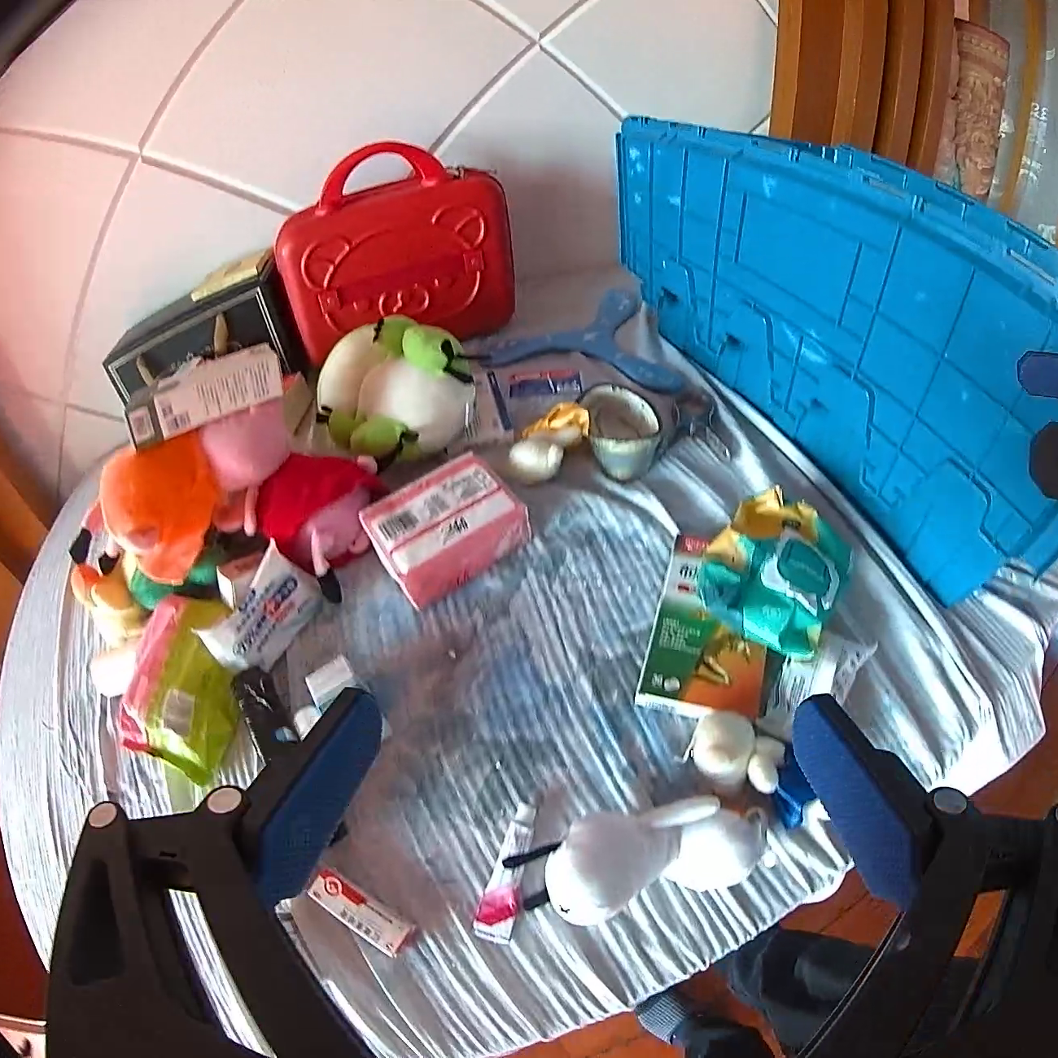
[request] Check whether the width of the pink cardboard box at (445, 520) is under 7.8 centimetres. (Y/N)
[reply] N
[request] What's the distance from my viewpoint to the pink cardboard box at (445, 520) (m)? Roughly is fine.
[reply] Somewhere near 0.38 metres.
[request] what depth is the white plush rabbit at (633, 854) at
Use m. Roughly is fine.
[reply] Looks like 0.24 metres.
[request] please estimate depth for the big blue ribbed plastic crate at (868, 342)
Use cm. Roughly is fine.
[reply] Close to 30 centimetres.
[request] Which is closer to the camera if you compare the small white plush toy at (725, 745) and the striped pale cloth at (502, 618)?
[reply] I'd say the small white plush toy.
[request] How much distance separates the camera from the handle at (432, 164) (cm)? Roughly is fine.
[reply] Roughly 45 centimetres from the viewpoint.
